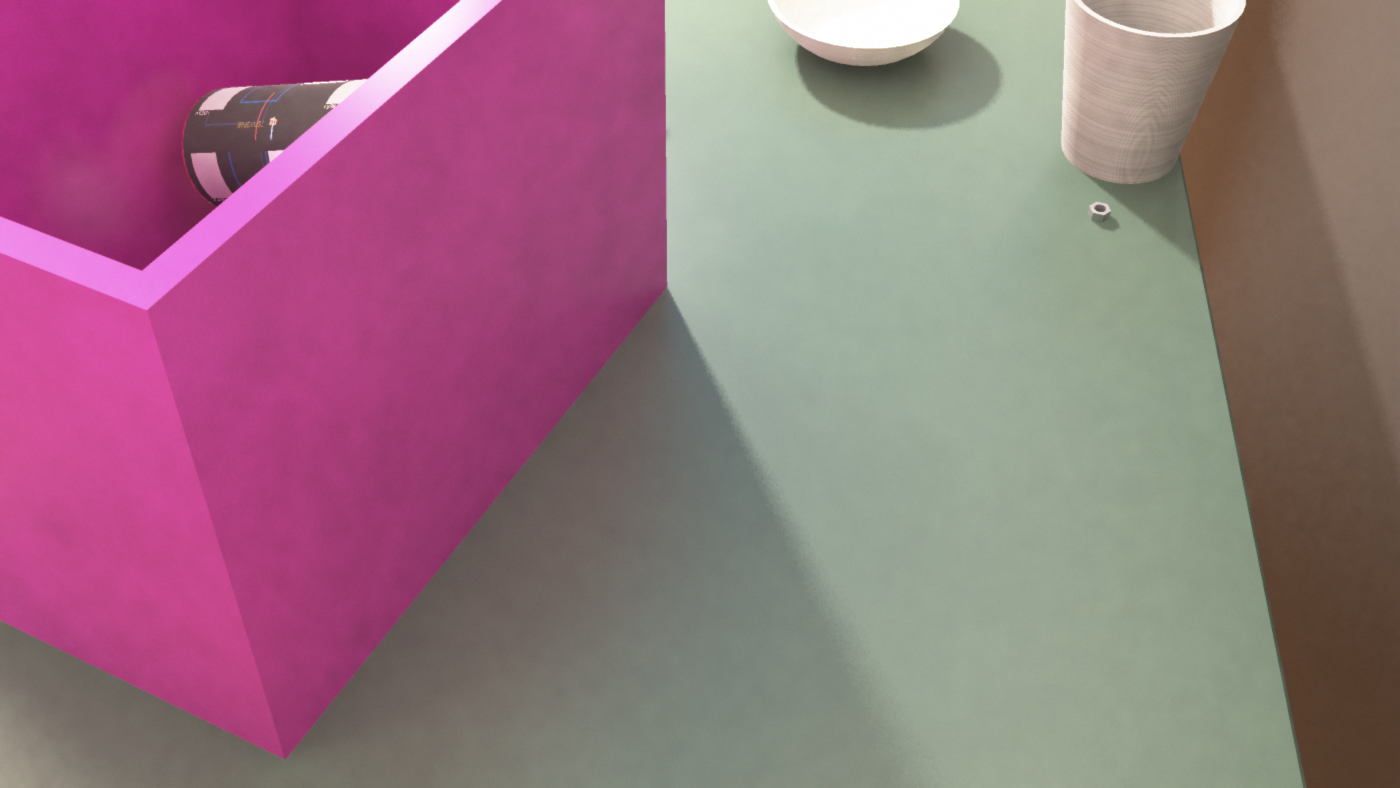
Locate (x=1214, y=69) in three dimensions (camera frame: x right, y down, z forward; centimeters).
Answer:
(25.6, -16.1, 80.5)

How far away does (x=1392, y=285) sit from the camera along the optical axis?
2.962 feet

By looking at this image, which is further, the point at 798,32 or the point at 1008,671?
the point at 798,32

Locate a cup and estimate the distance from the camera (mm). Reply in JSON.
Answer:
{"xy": [1138, 81], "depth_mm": 795}

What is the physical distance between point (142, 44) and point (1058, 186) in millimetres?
455

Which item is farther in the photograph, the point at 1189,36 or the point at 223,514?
the point at 1189,36

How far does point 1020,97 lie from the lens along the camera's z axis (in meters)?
0.90

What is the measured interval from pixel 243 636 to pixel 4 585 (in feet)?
0.43

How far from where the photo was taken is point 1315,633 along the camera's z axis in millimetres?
991

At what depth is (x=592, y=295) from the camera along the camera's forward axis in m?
0.71

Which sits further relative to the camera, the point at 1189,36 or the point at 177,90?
the point at 1189,36

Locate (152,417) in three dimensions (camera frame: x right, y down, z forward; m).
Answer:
(-0.161, 0.007, 0.477)

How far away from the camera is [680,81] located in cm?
91.3

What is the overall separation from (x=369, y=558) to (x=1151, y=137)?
1.501 feet

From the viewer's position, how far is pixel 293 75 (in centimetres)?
77.5

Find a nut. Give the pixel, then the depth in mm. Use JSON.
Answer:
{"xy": [1099, 212], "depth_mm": 822}

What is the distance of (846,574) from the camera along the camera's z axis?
2.162ft

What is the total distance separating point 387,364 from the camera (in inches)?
22.34

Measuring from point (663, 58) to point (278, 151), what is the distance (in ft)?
0.55
